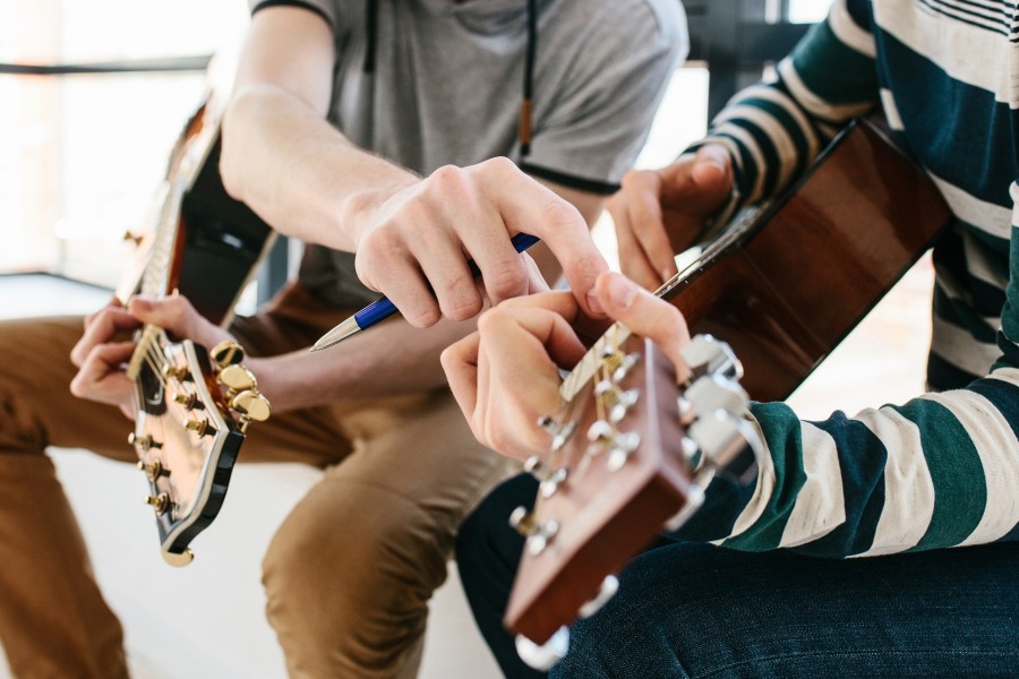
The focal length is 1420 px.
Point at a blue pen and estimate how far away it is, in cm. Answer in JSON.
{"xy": [388, 308], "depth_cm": 84.2}
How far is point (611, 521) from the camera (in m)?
0.615
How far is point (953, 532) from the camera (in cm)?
83.3
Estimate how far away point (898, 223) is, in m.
1.120
